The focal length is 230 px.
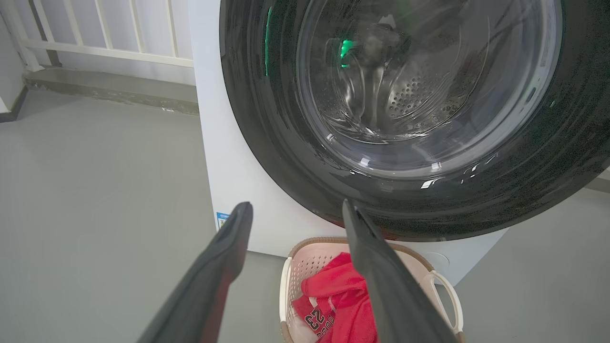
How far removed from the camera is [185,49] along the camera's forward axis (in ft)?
3.136

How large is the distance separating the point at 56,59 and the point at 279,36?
1.504 m

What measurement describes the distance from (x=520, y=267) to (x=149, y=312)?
88.2 cm

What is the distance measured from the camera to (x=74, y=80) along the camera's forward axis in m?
1.027

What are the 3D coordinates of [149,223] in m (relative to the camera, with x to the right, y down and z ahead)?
(-0.386, 0.145, 0.573)

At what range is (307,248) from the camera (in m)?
0.441

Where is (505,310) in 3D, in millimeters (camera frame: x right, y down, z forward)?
(448, 322, 493)

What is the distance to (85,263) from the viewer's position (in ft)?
1.535

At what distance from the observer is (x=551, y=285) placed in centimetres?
55.6

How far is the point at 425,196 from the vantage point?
0.353m

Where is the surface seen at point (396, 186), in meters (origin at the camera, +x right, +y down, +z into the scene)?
(0.143, 0.032, 0.361)

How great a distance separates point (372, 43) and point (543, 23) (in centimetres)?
19.8

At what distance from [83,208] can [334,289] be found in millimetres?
661

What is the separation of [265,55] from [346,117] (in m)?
0.152

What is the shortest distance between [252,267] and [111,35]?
1147 millimetres

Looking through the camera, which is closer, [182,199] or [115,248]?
[115,248]

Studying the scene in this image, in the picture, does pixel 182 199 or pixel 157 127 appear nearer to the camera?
pixel 182 199

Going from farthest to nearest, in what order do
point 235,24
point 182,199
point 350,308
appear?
point 182,199
point 350,308
point 235,24

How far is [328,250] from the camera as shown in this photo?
459 mm

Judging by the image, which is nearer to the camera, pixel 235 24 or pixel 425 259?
pixel 235 24

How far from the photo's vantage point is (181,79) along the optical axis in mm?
1066

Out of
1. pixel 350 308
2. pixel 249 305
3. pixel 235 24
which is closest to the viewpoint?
pixel 235 24

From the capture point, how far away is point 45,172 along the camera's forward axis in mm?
664
